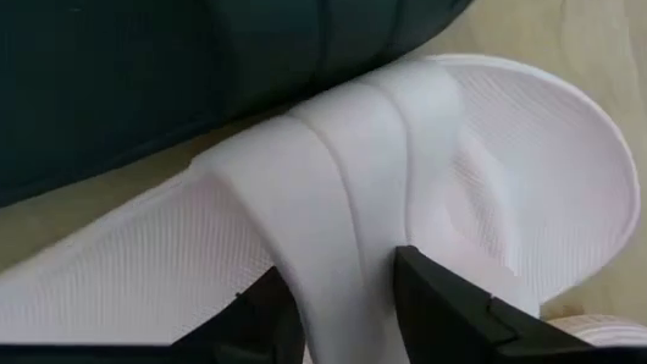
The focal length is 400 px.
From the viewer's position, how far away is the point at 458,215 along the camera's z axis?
0.135 m

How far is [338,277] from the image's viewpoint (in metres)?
0.096

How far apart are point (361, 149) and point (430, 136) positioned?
26mm

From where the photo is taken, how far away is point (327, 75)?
0.347 ft

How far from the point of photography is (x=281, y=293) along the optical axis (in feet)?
0.250

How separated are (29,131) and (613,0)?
0.252m

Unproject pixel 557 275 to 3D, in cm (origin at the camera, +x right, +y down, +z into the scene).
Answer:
(9.1, 3.7, 15.5)

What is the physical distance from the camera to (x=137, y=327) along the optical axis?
122 mm

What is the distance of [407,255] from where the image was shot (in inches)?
3.80

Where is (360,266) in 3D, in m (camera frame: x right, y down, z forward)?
(0.009, 0.022, 0.101)

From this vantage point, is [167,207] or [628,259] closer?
[167,207]

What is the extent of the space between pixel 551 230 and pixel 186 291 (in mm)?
135

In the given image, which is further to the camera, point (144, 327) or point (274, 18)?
point (144, 327)

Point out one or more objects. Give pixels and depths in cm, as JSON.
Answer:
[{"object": "inner pink slide", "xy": [431, 205], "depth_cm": 12.0}]

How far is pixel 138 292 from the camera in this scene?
12.0 cm

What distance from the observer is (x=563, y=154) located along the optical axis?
0.476 feet

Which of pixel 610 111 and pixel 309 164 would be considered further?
pixel 610 111
